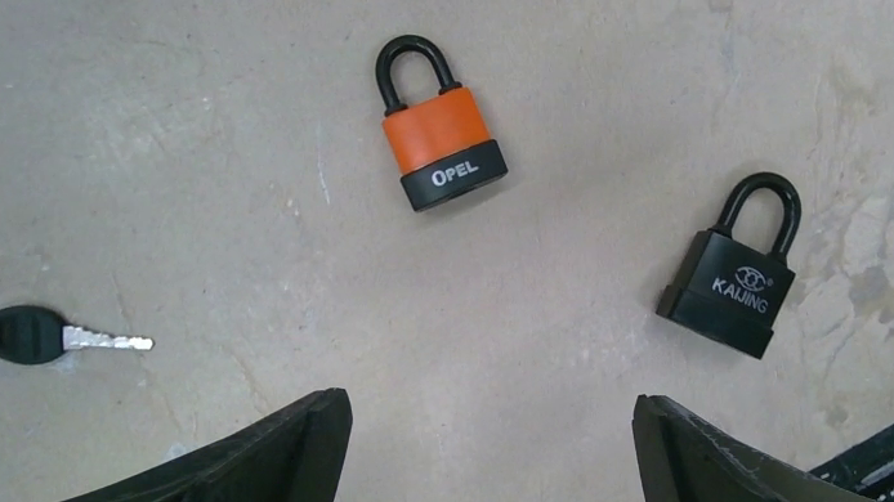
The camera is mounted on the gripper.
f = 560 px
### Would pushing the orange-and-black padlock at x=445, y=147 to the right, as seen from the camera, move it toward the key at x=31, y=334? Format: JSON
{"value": "no"}

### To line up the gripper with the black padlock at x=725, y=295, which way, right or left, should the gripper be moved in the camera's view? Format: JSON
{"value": "right"}

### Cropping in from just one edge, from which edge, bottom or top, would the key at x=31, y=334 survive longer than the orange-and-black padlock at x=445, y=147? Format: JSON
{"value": "top"}

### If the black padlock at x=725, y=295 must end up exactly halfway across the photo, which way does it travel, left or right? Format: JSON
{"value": "left"}

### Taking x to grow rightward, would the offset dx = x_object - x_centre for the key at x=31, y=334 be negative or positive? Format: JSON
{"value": "negative"}

